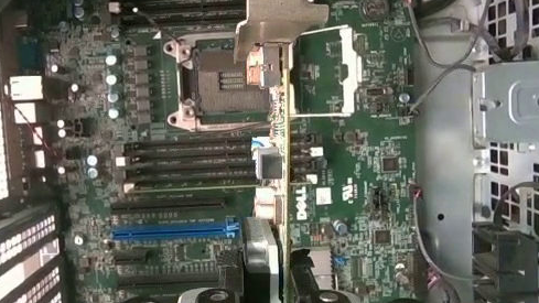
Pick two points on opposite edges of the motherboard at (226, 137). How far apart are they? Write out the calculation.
Actual size ~ 28.4 cm
Edge pixels: (52, 143), (414, 131)
Size in the image = sqrt((414 - 52)**2 + (143 - 131)**2) = 362 px
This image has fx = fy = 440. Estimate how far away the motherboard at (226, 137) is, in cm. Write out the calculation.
Depth = focal length * actual size / size in the image = 440 * 28.4 / 362 = 34.5 cm
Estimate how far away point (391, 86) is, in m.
0.338
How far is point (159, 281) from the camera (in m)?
0.346
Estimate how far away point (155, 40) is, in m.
0.338
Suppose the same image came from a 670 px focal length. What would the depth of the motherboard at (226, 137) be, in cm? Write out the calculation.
Depth = focal length * actual size / size in the image = 670 * 28.4 / 362 = 52.6 cm
